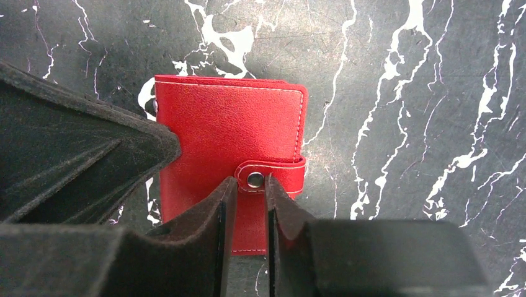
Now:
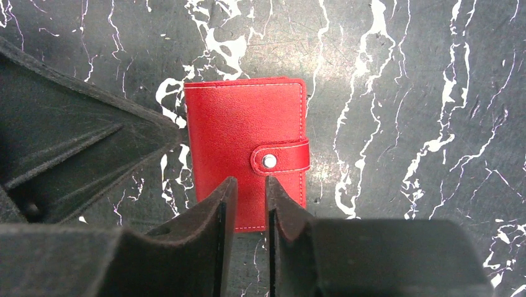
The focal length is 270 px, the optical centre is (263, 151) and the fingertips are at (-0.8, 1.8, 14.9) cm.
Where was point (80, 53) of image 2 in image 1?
[35, 41]
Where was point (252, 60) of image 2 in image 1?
[260, 57]
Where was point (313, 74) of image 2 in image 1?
[334, 77]
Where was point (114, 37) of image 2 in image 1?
[81, 21]
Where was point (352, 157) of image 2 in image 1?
[372, 174]
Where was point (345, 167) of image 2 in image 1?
[364, 185]
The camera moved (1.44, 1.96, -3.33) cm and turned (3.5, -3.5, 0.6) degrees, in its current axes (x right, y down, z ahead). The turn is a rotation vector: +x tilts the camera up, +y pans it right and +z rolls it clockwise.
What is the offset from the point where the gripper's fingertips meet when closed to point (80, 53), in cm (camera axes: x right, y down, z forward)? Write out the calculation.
Same point in image 1: (35, 41)
Lens distortion: small
With the camera's turn undone = (35, 41) rotated by (-3.5, 3.5, -0.6) degrees = (65, 67)
Parallax in x = 65 - 80 = -15 px
Pixels from centre = 65 - 263 = -198 px
Depth = (focal length · move right - pixels from centre · move ahead) / parallax = (270 · 1.44 - (-198) · (-3.33)) / (-15) = (388.8 - 659.34) / (-15) = -270.54 / (-15) = 18.0 cm
Right of the camera ≈ -12.4 cm
Down from the camera ≈ -6.6 cm
From the fingertips = (right, down, depth) - fingertips = (-12.4, -6.6, 18.0) - (-0.8, 1.8, 14.9) = (-11.6, -8.4, 3.1) cm
Between the fingers? no
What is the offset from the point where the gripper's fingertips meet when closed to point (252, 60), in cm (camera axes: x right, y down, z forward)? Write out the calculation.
Same point in image 1: (260, 57)
Lens distortion: small
With the camera's turn undone = (260, 57) rotated by (-3.5, 3.5, -0.6) degrees = (276, 75)
Parallax in x = 276 - 252 = 24 px
Pixels from centre = 276 - 263 = 13 px
Depth = (focal length · move right - pixels from centre · move ahead) / parallax = (270 · 1.44 - 13 · (-3.33)) / 24 = (388.8 - (-43.29)) / 24 = 432.09 / 24 = 18.0 cm
Right of the camera = (x - centre x) · depth / focal length = (252 - 263) · 18.0 / 270 = -0.7 cm
Down from the camera = (y - centre y) · depth / focal length = (60 - 151) · 18.0 / 270 = -6.1 cm
From the fingertips = (right, down, depth) - fingertips = (-0.7, -6.1, 18.0) - (-0.8, 1.8, 14.9) = (0.1, -7.9, 3.1) cm
Between the fingers? no
